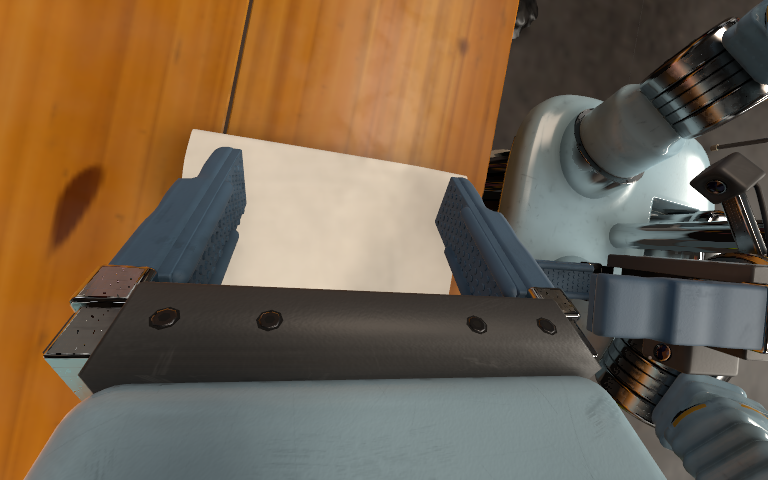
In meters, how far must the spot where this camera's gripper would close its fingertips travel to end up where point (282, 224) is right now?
0.081

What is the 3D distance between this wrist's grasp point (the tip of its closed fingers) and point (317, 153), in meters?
0.078

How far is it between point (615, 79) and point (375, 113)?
1397mm

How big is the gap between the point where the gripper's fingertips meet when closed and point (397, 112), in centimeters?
11.7

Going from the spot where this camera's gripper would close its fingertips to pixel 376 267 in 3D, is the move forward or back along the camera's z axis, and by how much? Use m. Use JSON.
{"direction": "forward", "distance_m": 0.081}

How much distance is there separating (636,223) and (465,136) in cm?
51.9

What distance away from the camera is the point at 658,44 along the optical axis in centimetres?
122.3

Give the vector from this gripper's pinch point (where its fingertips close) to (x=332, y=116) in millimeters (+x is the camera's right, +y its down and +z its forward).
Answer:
(-21, -66, 77)

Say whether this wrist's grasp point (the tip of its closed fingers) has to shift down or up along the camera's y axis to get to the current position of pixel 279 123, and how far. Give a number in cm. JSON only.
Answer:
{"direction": "up", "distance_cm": 5.8}

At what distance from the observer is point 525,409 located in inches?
2.15

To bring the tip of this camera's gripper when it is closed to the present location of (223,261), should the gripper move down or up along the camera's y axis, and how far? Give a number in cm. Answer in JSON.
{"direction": "down", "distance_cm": 3.2}

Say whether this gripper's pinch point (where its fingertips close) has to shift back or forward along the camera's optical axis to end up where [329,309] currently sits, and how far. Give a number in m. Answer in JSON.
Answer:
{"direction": "back", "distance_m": 0.087}

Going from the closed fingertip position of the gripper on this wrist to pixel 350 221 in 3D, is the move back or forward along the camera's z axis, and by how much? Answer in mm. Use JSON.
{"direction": "forward", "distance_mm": 71}

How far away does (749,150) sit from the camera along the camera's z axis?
1.342m

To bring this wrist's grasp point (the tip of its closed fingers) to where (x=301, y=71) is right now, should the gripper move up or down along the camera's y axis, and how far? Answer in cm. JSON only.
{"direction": "up", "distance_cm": 9.6}

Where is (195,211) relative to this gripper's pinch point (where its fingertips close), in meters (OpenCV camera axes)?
(-0.041, 0.016, -0.056)

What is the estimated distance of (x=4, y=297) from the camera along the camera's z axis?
0.620 ft

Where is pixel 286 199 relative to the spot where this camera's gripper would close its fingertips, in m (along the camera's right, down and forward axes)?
(-0.049, -0.003, 0.059)

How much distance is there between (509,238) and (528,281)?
0.076 ft

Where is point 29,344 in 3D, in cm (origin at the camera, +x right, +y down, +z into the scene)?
(-21.9, 6.5, 19.2)
